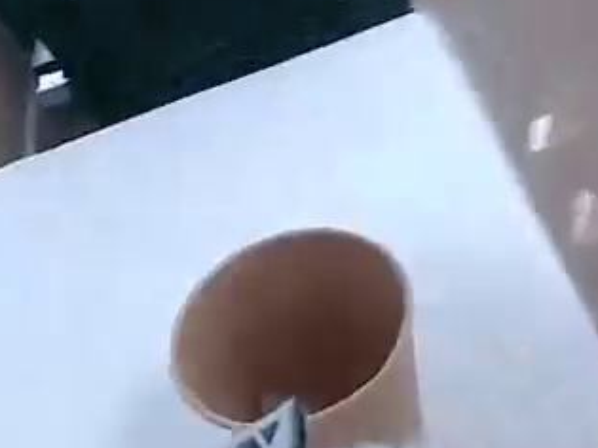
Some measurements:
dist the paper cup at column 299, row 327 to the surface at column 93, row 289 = 15.6 centimetres
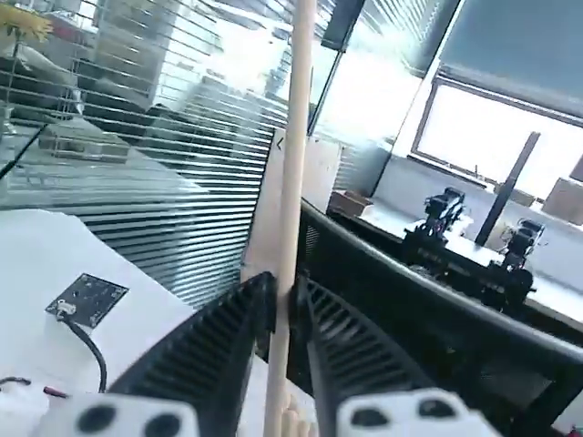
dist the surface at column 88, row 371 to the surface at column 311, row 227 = 33.7 centimetres
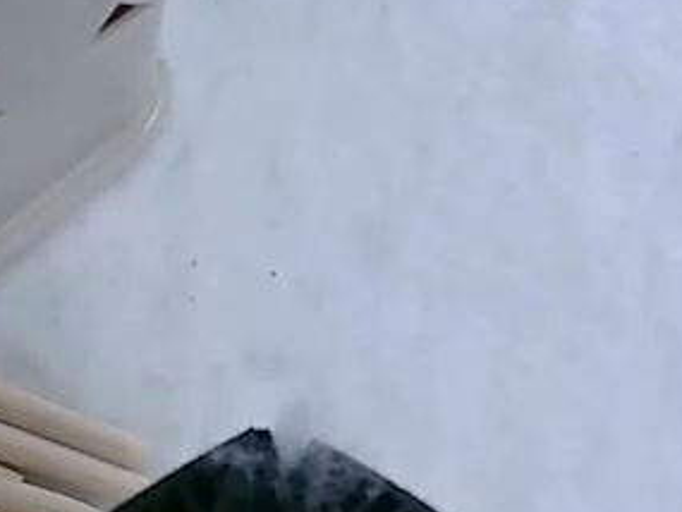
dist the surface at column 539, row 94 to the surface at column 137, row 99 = 8.7 centimetres
